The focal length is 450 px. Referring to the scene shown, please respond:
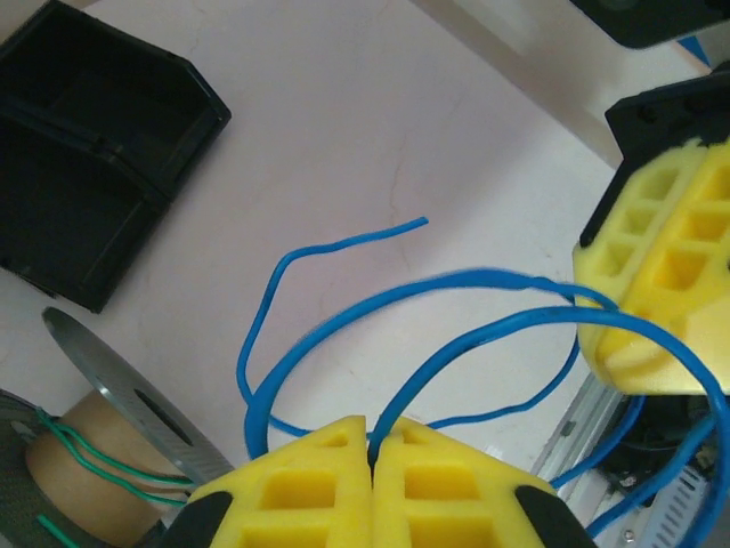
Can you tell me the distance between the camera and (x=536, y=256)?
1.718 feet

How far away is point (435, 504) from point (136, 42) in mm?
490

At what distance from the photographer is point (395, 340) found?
453 mm

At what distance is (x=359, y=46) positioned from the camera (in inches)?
22.83

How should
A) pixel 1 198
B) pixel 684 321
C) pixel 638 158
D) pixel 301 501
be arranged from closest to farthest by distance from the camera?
pixel 301 501 < pixel 684 321 < pixel 638 158 < pixel 1 198

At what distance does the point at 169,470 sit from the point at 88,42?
42.0cm

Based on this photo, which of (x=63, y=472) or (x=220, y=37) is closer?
(x=63, y=472)

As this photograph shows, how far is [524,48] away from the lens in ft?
2.096

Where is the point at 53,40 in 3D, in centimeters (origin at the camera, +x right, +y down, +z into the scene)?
(-30.0, -22.3, 42.6)

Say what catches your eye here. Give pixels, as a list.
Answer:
- blue cable (491, 274)

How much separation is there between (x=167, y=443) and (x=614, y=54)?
65.3 cm

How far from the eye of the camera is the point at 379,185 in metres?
0.513

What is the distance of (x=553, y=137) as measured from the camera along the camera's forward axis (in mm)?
595

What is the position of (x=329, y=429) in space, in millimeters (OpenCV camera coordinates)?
(-7, 29, 84)

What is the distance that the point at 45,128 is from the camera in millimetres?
372

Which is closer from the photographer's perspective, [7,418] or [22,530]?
[22,530]

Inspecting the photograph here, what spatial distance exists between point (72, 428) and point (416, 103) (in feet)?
1.621

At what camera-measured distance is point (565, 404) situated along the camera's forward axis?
0.467 metres
